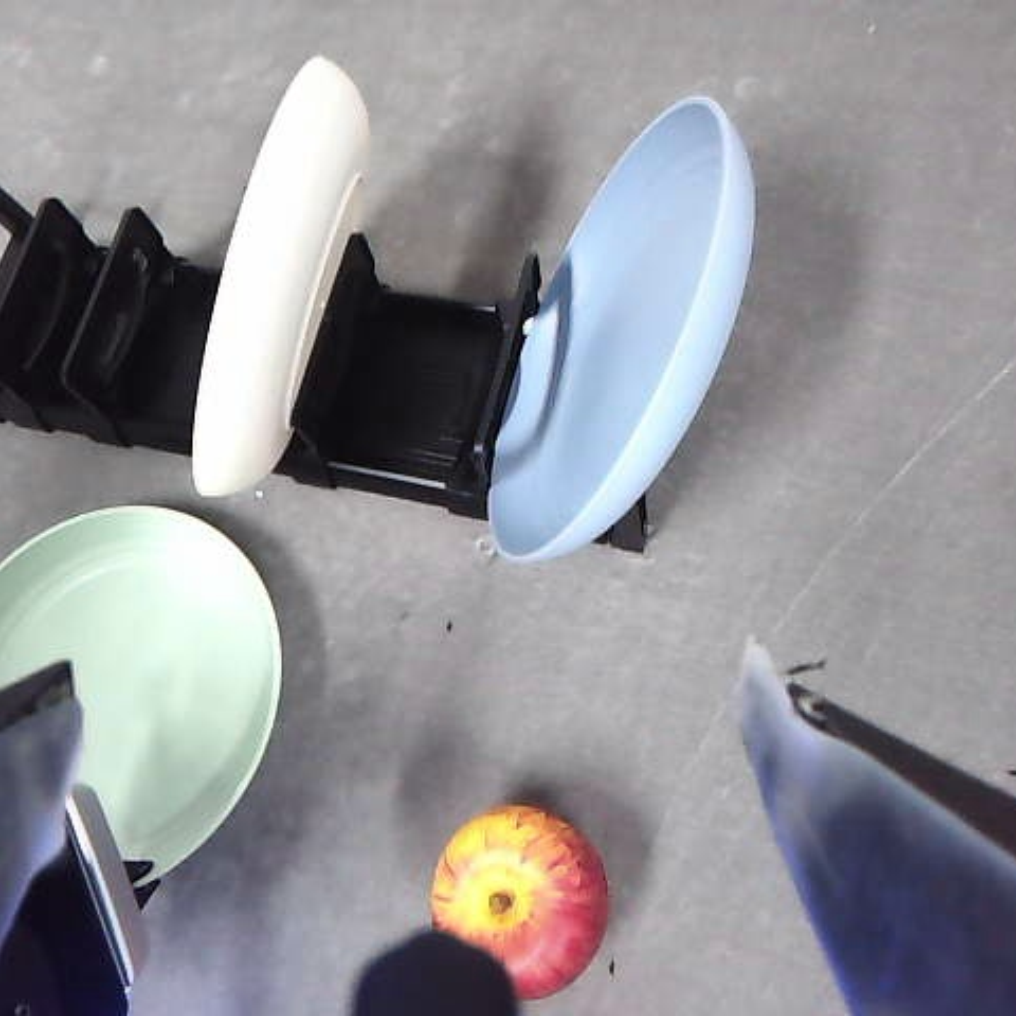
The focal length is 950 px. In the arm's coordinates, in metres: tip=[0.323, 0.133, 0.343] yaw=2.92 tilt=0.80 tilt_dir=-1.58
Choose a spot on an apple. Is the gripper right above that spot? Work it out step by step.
Apple: at (521, 896)
Spot straight below the gripper: (560, 836)
Error right in the picture ≈ -0.016 m
Error up in the picture ≈ -0.022 m
Picture right, in the arm's axes = (cos(yaw), sin(yaw)) = (cos(2.92), sin(2.92)) = (-0.976, 0.220)
Picture up, in the arm's axes = (-sin(yaw), cos(yaw)) = (-0.220, -0.976)
Move = error right · picture right + error up · picture up = -0.016 · (-0.976, 0.220) + (-0.022) · (-0.220, -0.976) = (0.020, 0.018) m
Goal = tip + move = (0.323, 0.133) + (0.020, 0.018) = (0.343, 0.151) m
Length of the move = √(0.020² + 0.018²) = 0.027 m
Lined up (within 0.02 m)? 0.027 ≥ 0.02, so no
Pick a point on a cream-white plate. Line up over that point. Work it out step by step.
Cream-white plate: at (282, 263)
Spot straight below the gripper: (560, 836)
Error right in the picture ≈ -0.079 m
Error up in the picture ≈ 0.184 m
Picture right, in the arm's axes = (cos(yaw), sin(yaw)) = (cos(2.92), sin(2.92)) = (-0.976, 0.220)
Picture up, in the arm's axes = (-sin(yaw), cos(yaw)) = (-0.220, -0.976)
Move = error right · picture right + error up · picture up = -0.079 · (-0.976, 0.220) + 0.184 · (-0.220, -0.976) = (0.037, -0.197) m
Goal = tip + move = (0.323, 0.133) + (0.037, -0.197) = (0.360, -0.064) m
Length of the move = √(0.037² + (-0.197)²) = 0.200 m
Lined up to begin with (within 0.02 m)? 0.200 ≥ 0.02, so no
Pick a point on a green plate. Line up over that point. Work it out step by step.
Green plate: at (111, 659)
Spot straight below the gripper: (560, 836)
Error right in the picture ≈ -0.238 m
Error up in the picture ≈ 0.095 m
Picture right, in the arm's axes = (cos(yaw), sin(yaw)) = (cos(2.92), sin(2.92)) = (-0.976, 0.220)
Picture up, in the arm's axes = (-sin(yaw), cos(yaw)) = (-0.220, -0.976)
Move = error right · picture right + error up · picture up = -0.238 · (-0.976, 0.220) + 0.095 · (-0.220, -0.976) = (0.211, -0.145) m
Goal = tip + move = (0.323, 0.133) + (0.211, -0.145) = (0.534, -0.012) m
Length of the move = √(0.211² + (-0.145)²) = 0.256 m
Lined up to begin with (within 0.02 m)? 0.256 ≥ 0.02, so no
